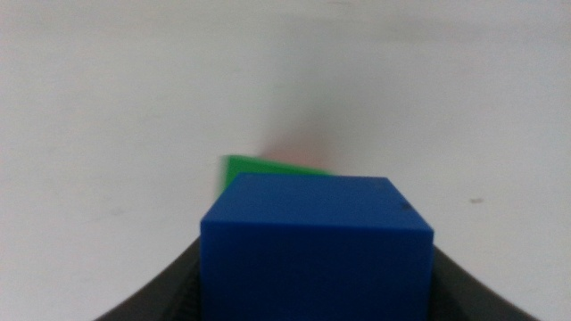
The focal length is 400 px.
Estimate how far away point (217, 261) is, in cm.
9.2
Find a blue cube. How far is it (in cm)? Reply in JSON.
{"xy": [318, 241], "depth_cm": 9.1}
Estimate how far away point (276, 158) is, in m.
0.276
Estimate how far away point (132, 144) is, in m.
0.278
